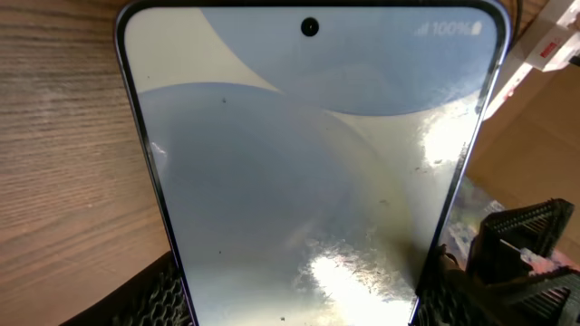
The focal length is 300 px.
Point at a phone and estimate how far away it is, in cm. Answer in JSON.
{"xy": [309, 100], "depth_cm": 6.4}
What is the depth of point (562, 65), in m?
0.369
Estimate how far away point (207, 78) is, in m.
0.062
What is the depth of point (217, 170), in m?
0.073
